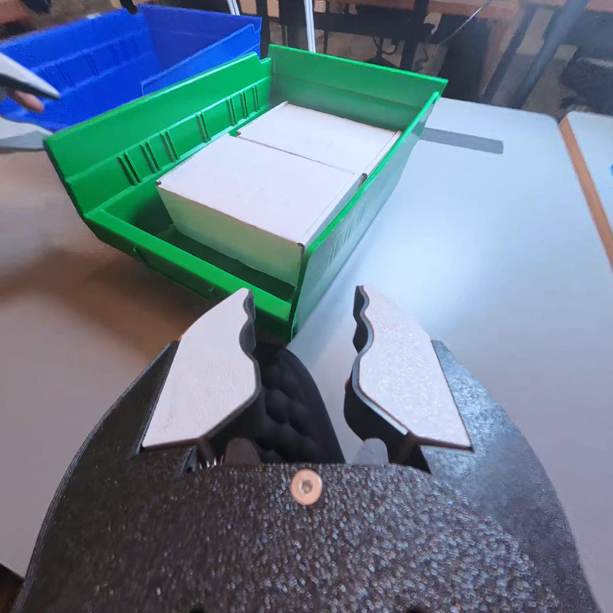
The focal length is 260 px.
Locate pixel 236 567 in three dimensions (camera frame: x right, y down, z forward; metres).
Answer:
(-0.011, 0.041, 0.040)

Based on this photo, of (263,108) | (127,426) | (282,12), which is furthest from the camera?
(282,12)

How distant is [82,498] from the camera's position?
51 mm

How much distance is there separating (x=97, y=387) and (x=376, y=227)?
292 millimetres

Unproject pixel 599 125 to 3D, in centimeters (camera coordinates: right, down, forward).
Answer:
(48.2, -29.8, 42.3)

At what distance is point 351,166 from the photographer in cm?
24.6

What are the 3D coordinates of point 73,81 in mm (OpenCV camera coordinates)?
(-322, -311, 355)

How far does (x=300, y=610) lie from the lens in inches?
1.44

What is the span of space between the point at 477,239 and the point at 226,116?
1.006 feet

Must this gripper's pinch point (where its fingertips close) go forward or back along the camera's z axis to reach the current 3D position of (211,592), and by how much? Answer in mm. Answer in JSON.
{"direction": "back", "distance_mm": 106}

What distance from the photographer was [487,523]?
0.045 m

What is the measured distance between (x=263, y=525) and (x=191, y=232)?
0.259 meters

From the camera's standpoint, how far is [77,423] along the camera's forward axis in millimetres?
175

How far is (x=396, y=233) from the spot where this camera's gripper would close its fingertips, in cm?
18.5

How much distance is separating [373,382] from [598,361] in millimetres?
249

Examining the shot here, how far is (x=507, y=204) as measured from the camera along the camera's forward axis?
31.6 cm

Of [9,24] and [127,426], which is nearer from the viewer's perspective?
[127,426]

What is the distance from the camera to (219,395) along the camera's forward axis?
0.236 feet

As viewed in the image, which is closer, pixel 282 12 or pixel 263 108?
pixel 263 108

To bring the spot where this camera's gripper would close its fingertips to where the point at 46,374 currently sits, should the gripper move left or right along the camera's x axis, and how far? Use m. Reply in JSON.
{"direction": "left", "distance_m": 0.194}

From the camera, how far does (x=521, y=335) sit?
216mm

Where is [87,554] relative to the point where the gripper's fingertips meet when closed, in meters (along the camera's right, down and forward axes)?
(-0.037, 0.051, -0.100)

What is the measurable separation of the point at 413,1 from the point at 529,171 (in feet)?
4.411

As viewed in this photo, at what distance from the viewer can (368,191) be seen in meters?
0.173

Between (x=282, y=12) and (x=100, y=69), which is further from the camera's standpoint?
(x=282, y=12)

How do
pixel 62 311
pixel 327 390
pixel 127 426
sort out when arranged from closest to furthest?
pixel 127 426 → pixel 327 390 → pixel 62 311

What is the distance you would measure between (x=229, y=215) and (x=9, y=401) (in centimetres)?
20.4
